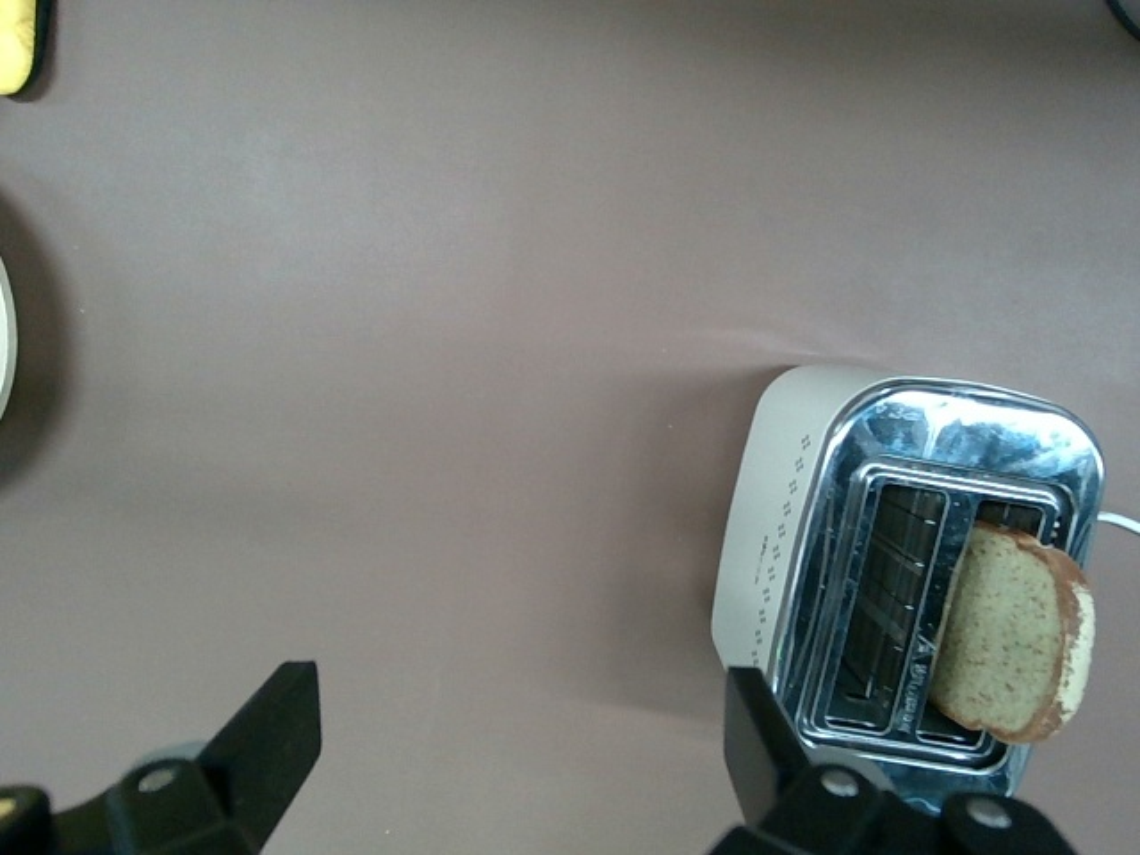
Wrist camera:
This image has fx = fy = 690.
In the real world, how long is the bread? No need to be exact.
about 103 mm
